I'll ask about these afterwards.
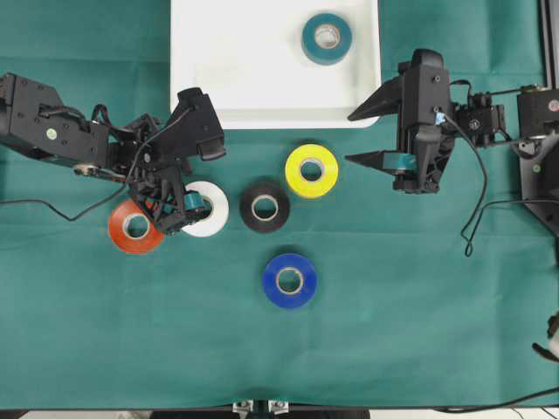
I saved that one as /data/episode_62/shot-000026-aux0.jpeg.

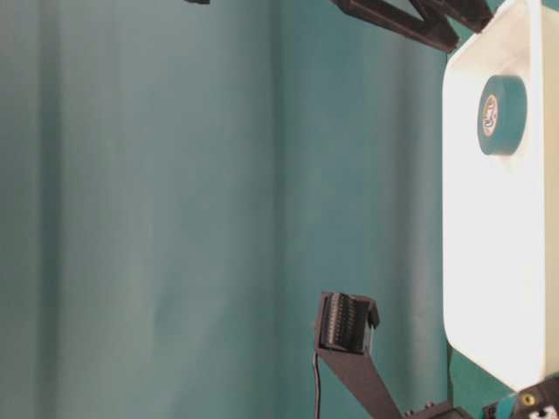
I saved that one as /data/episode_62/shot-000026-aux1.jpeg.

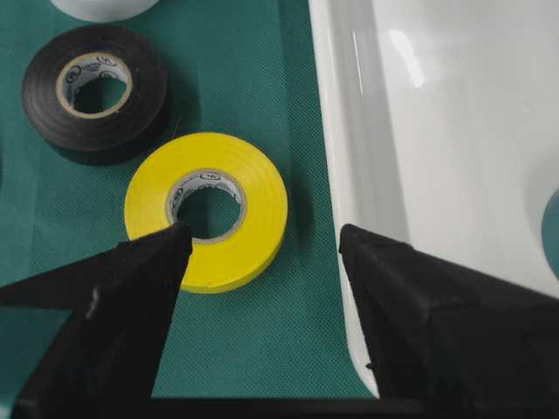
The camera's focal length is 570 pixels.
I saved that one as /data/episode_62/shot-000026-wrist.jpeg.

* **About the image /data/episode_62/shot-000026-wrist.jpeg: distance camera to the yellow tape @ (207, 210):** 275 mm
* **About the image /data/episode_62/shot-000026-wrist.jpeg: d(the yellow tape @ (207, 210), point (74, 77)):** 96 mm
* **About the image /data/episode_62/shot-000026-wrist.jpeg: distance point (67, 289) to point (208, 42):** 234 mm
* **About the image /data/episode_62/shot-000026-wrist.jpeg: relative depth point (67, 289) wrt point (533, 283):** -168 mm
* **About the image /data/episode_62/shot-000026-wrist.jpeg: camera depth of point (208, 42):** 305 mm
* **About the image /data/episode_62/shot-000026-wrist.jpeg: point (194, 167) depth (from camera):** 262 mm
